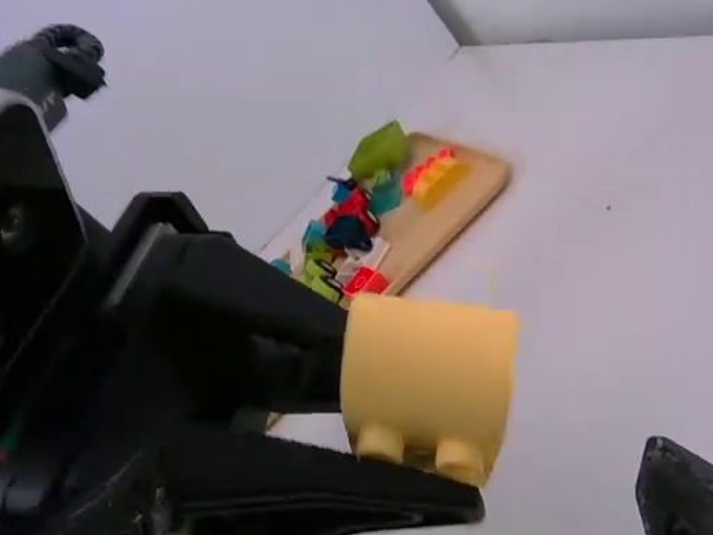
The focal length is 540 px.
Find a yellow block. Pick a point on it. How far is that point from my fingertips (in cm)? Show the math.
Where the fingertips would meet: pixel (405, 470), depth: about 9.5 cm
Yellow block: pixel (425, 366), depth: about 10.1 cm
Ahead = object depth - fingertip depth = 10.1 - 9.5 = 0.6 cm
Right of the fingertips: about 0.4 cm
Down from the fingertips: about -1.7 cm
Straight-line distance = sqrt(ahead^2 + right^2 + down^2) = sqrt(0.6^2 + 0.4^2 + (-1.7)^2) = 1.8 cm
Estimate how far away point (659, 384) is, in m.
0.273
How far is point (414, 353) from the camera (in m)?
0.102
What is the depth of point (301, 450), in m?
0.107
